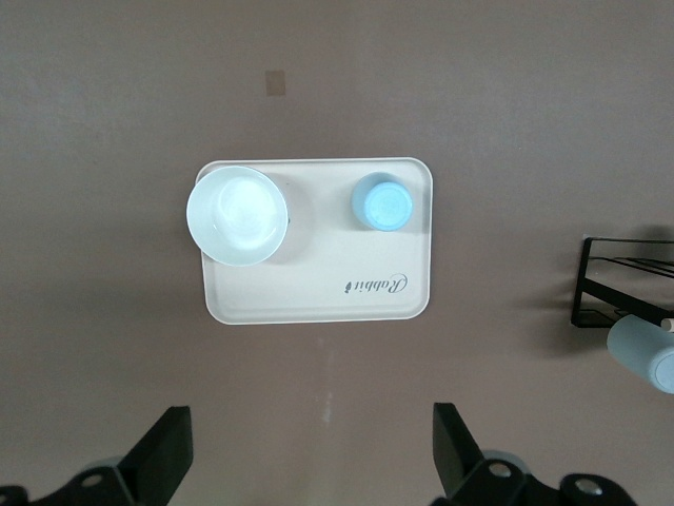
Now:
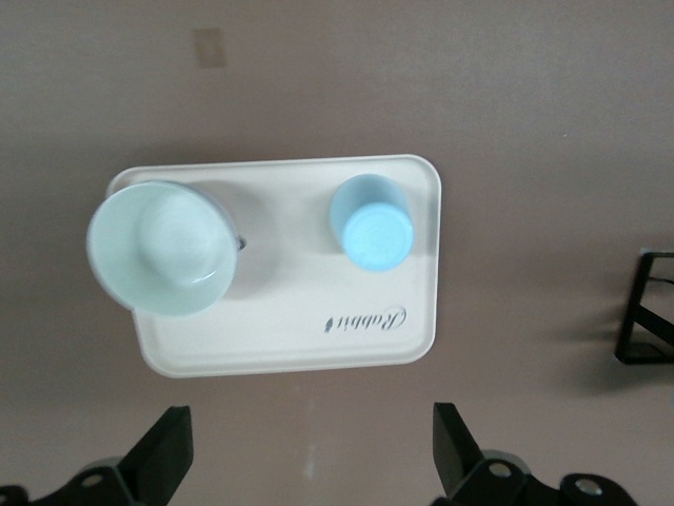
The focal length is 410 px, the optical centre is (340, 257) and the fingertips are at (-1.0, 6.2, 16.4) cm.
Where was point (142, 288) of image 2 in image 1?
[215, 246]
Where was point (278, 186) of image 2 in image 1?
[316, 178]
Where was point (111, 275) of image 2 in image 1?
[196, 235]
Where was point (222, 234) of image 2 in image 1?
[275, 210]
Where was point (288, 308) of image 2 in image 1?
[317, 272]
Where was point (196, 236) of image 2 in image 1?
[256, 212]
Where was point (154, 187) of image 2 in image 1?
[234, 171]
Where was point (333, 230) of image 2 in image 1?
[354, 211]
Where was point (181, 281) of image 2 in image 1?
[242, 245]
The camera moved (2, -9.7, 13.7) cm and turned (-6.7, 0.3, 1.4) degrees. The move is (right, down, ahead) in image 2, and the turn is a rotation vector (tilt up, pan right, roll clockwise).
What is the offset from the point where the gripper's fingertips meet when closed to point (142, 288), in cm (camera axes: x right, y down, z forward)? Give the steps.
Match in image 1: (215, 246)
Lens distortion: small
With the camera's turn undone = (215, 246) rotated by (6.7, -0.3, -1.4) degrees = (211, 201)
Disparity in y = 201 - 288 = -87 px
Pixels from centre = 201 - 257 = -56 px
Depth = (focal length · move down - pixels from centre · move ahead) / disparity = (410 · (-9.7) - (-56) · 13.7) / (-87) = (-3977 - (-767.2)) / (-87) = -3209.8 / (-87) = 36.9 cm
Right of the camera = (x - centre x) · depth / focal length = (142 - 340) · 36.9 / 410 = -17.8 cm
Down from the camera = (y - centre y) · depth / focal length = (288 - 257) · 36.9 / 410 = 2.8 cm
From the fingertips = (right, down, depth) - fingertips = (-17.8, 2.8, 36.9) - (-1.0, 6.2, 16.4) = (-16.8, -3.4, 20.5) cm
Between the fingers? no
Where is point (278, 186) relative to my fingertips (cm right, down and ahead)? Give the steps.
Match in image 1: (316, 178)
Lens distortion: small
With the camera's turn undone = (316, 178) rotated by (6.7, -0.3, -1.4) degrees = (311, 128)
Disparity in y = 128 - 186 = -58 px
Pixels from centre = 128 - 257 = -129 px
Depth = (focal length · move down - pixels from centre · move ahead) / disparity = (410 · (-9.7) - (-129) · 13.7) / (-58) = (-3977 - (-1767.3)) / (-58) = -2209.7 / (-58) = 38.1 cm
Right of the camera = (x - centre x) · depth / focal length = (278 - 340) · 38.1 / 410 = -5.8 cm
Down from the camera = (y - centre y) · depth / focal length = (186 - 257) · 38.1 / 410 = -6.6 cm
From the fingertips = (right, down, depth) - fingertips = (-5.8, -6.6, 38.1) - (-1.0, 6.2, 16.4) = (-4.8, -12.8, 21.7) cm
Between the fingers? no
